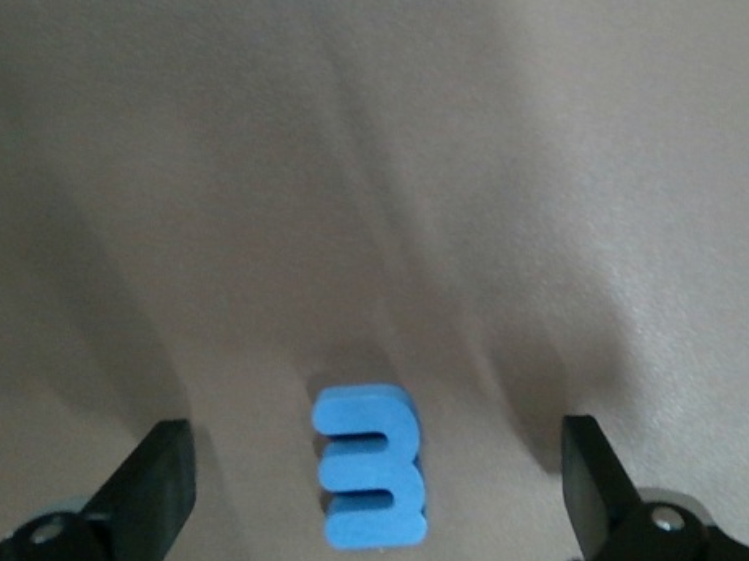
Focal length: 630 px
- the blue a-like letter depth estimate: 14.1 centimetres
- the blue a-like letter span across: 2.2 centimetres
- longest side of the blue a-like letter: 3.7 centimetres
